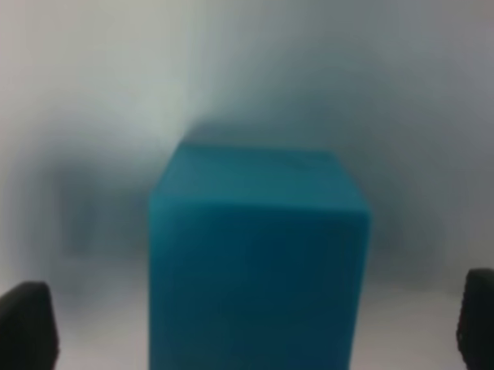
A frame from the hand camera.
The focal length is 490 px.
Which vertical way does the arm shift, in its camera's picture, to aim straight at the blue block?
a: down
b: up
b: up
